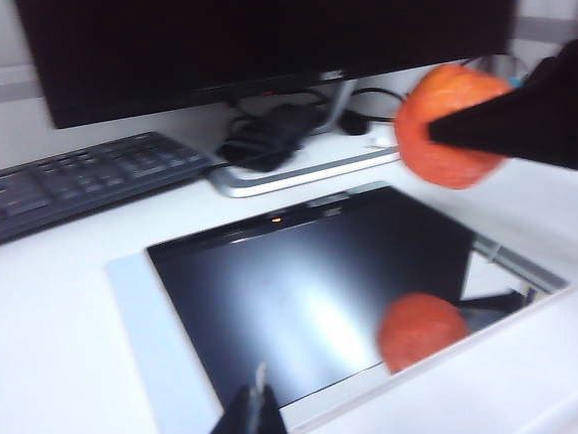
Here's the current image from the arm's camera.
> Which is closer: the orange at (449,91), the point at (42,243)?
the orange at (449,91)
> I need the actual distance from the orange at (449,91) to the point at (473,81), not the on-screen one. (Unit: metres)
about 0.015 metres
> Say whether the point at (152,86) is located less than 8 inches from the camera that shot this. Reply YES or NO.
NO
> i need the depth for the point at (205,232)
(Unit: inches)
about 14.9 inches
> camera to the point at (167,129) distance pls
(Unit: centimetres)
about 57.9 centimetres
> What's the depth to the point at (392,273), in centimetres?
about 31.7 centimetres
